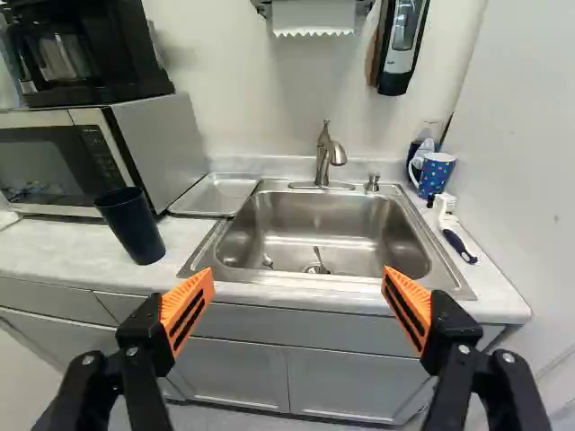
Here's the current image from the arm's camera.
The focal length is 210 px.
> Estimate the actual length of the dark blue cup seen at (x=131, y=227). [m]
About 0.171 m.
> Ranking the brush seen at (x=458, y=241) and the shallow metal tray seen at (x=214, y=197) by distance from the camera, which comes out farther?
The shallow metal tray.
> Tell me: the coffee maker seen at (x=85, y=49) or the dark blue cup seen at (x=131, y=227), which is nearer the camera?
The dark blue cup.
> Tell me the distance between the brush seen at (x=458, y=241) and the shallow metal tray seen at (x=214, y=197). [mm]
About 728 mm.
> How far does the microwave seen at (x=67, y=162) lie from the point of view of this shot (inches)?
About 19.2 in.
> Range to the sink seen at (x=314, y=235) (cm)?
About 81.9 cm.
